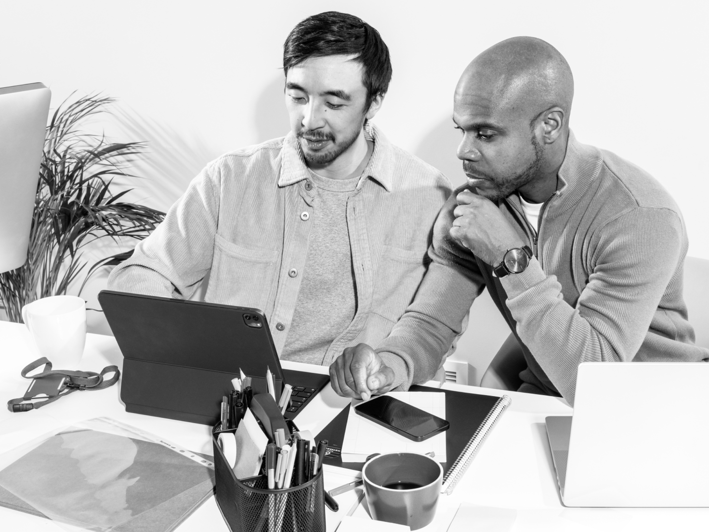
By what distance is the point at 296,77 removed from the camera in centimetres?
170

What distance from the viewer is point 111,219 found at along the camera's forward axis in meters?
2.70

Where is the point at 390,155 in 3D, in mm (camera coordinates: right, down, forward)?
(89, -272, 1787)

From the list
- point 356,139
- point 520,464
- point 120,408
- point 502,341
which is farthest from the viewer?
point 502,341

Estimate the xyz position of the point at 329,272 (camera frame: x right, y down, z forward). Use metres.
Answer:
(-0.06, 0.02, 1.77)

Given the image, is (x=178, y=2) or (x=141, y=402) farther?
(x=178, y=2)

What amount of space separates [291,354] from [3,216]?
2.26 feet

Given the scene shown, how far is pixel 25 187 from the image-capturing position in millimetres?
1494

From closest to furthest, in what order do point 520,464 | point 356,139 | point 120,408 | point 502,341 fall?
point 520,464
point 120,408
point 356,139
point 502,341

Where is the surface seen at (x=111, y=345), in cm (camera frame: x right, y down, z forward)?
(-50, 17, 155)

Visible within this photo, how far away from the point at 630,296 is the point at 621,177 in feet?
0.82

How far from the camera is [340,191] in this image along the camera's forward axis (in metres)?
1.78

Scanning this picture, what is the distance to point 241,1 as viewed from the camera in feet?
7.71

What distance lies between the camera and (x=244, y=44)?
2384 millimetres

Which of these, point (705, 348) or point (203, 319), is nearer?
point (203, 319)

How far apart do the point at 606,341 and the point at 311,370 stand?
56 centimetres

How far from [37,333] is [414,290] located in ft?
2.65

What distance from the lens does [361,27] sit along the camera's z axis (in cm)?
175

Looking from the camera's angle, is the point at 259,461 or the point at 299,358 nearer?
the point at 259,461

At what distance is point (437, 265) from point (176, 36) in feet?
4.61

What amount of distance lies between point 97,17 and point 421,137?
48.0 inches

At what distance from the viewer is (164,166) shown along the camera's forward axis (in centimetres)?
264

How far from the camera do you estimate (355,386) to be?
1237mm
